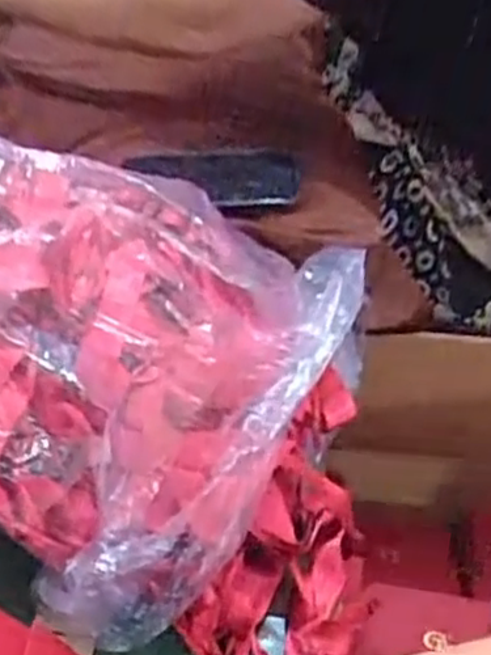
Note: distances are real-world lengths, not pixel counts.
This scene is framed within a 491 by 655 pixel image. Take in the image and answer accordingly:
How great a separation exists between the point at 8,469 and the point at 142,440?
7.6 centimetres

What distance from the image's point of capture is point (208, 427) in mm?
488

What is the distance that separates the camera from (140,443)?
0.473 meters

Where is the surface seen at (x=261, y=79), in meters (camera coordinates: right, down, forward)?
(0.012, -0.250, 0.972)

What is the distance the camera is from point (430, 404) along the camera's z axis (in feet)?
2.949

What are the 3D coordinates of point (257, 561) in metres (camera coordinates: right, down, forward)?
(0.008, 0.149, 0.537)

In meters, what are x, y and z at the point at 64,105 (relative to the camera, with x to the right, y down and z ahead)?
(-0.197, -0.233, 0.969)

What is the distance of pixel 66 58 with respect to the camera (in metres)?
0.991

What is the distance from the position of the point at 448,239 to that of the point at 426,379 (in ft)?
0.503

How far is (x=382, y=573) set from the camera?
3.321 ft

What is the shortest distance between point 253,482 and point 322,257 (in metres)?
0.154

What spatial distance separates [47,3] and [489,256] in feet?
1.678

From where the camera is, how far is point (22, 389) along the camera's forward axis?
0.457m

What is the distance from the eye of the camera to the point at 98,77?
1008 millimetres

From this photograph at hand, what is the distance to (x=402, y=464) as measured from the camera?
95.1 cm

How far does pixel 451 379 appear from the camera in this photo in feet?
2.873
